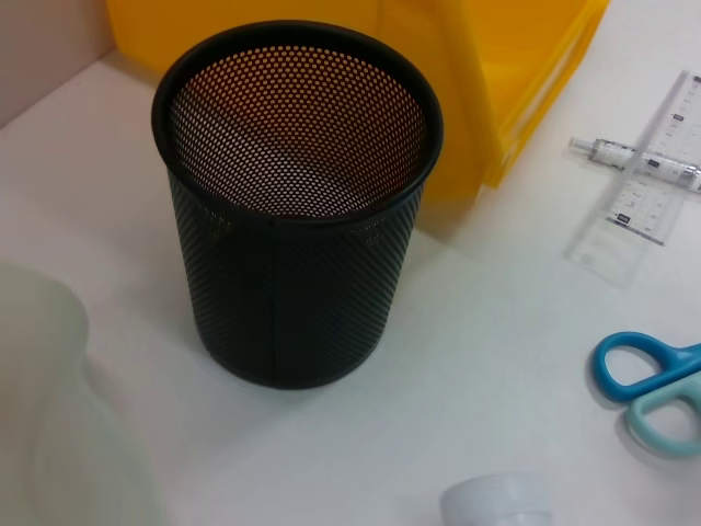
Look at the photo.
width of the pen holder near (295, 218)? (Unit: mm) 80 mm
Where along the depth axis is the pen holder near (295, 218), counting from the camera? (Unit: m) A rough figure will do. 0.17 m
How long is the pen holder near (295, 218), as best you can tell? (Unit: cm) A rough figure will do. 13 cm
